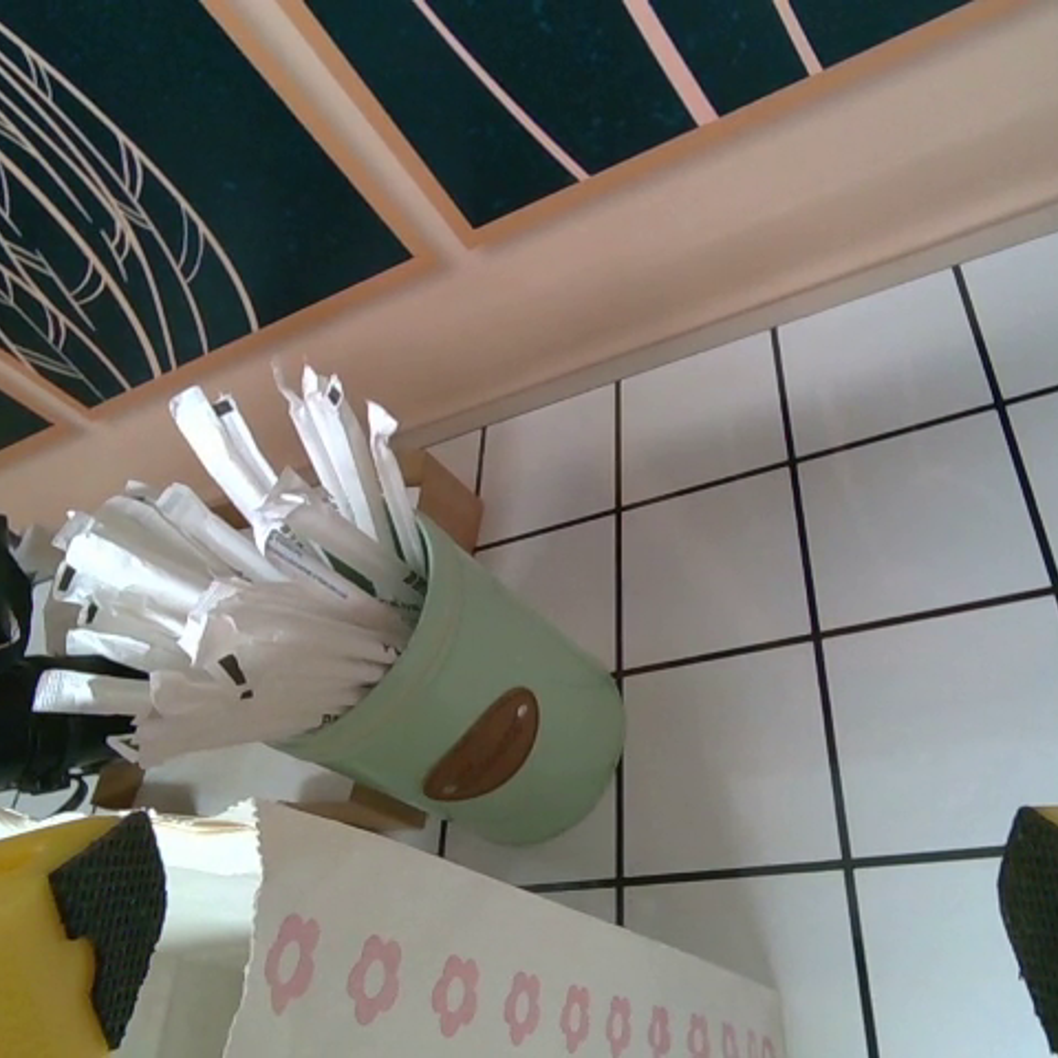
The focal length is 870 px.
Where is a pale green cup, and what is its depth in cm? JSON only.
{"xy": [483, 706], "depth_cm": 33.6}
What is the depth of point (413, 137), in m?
0.457
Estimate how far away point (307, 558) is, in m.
0.276
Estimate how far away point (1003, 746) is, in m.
0.336
